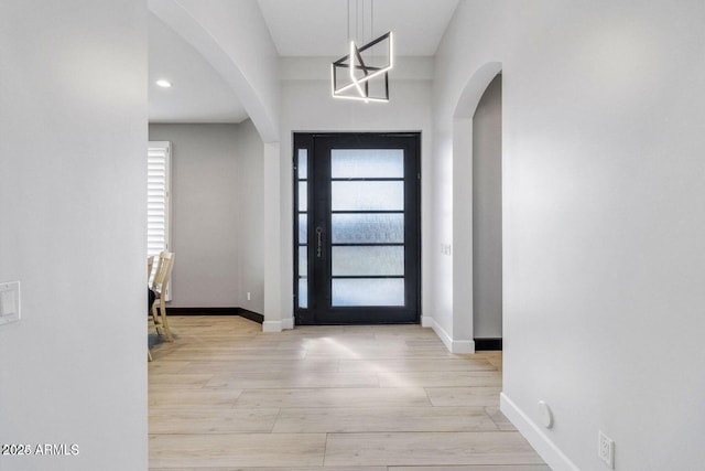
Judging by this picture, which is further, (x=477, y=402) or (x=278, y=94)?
(x=278, y=94)

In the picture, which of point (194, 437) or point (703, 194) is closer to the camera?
point (703, 194)

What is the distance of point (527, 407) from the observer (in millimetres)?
2273

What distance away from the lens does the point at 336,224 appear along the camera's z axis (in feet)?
16.6

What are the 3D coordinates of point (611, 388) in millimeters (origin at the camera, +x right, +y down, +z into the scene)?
(1019, 602, 1553)

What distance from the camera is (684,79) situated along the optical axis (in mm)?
1222

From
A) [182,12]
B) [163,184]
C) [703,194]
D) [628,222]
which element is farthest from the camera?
[163,184]

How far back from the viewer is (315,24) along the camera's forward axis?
4051 mm

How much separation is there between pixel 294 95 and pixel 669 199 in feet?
14.2

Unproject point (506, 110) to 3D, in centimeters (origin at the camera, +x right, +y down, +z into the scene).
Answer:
(100, -81, 258)

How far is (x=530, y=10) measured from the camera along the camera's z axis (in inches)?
88.4

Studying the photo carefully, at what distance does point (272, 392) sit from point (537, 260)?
6.82 ft

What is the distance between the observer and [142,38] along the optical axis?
5.57ft

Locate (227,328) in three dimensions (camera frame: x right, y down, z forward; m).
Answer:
(-1.63, 1.21, 5.15)

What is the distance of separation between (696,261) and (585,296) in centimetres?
57

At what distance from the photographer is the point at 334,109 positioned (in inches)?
193

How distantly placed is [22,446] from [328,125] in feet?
14.2

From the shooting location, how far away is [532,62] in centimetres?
222

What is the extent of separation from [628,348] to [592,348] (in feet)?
0.73

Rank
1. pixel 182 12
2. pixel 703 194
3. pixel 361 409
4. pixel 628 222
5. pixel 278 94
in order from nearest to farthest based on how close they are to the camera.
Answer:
pixel 703 194
pixel 628 222
pixel 182 12
pixel 361 409
pixel 278 94

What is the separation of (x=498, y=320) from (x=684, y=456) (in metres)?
2.85

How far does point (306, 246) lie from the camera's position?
16.6 feet

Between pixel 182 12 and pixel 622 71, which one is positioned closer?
pixel 622 71
